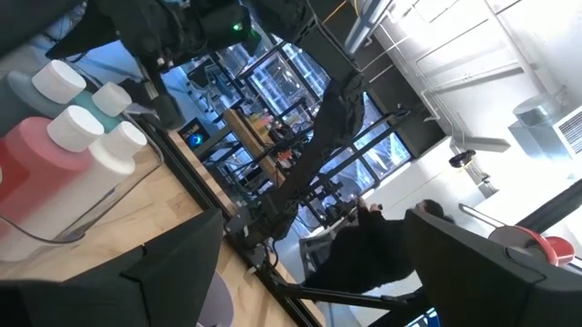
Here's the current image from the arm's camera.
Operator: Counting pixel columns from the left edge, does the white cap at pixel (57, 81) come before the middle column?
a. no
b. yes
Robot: b
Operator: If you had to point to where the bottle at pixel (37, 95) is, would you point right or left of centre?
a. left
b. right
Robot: a
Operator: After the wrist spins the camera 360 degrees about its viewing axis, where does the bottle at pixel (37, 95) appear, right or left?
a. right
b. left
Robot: b
